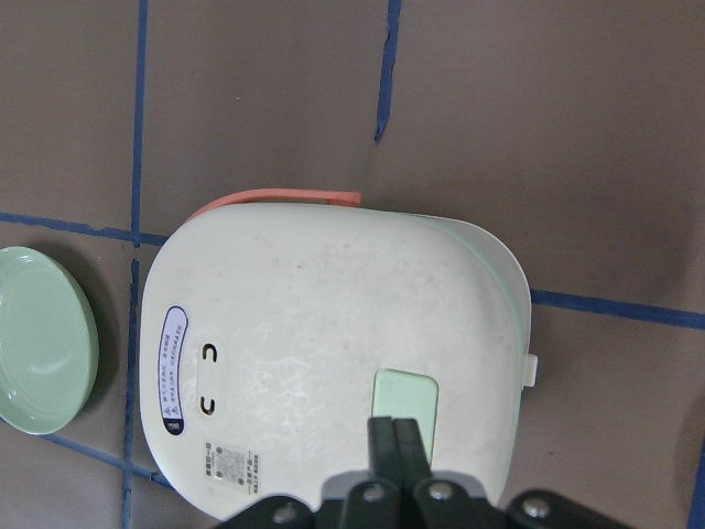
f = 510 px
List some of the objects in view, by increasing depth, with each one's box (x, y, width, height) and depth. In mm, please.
- light green plate: [372, 369, 66, 94], 203 mm
- white plastic container: [140, 203, 395, 316], 223 mm
- light green plate: [0, 247, 98, 187], 559 mm

